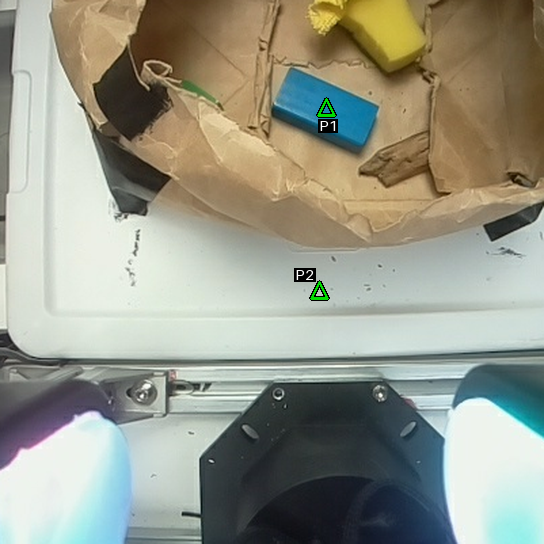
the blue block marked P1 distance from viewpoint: 27.0 cm.
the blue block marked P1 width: 3.2 cm.
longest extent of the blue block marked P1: 6.1 cm.
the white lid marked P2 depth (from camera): 28.0 cm.
